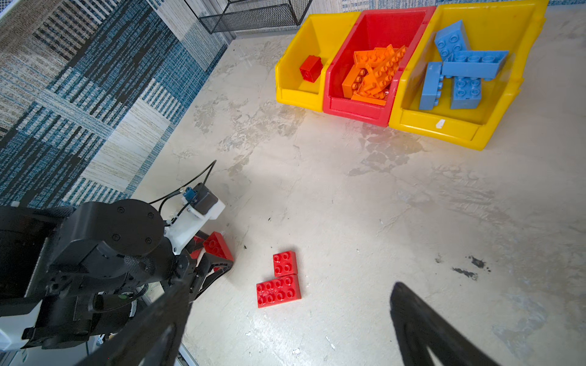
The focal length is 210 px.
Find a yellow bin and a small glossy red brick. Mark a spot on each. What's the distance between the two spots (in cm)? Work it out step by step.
Yellow bin: at (503, 26), depth ≈ 28.3 cm
Small glossy red brick: at (283, 260), depth ≈ 31.9 cm
Gap across the image ≈ 43.7 cm
Depth gap = 31.9 − 28.3 = 3.6 cm
Distance = √(gap across the image² + depth gap²) = √(43.7² + 3.6²) = 43.8 cm
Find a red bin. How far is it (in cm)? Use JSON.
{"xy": [381, 28], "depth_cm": 37.6}
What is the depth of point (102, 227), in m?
0.182
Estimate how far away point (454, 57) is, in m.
0.310
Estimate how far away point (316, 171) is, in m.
0.378
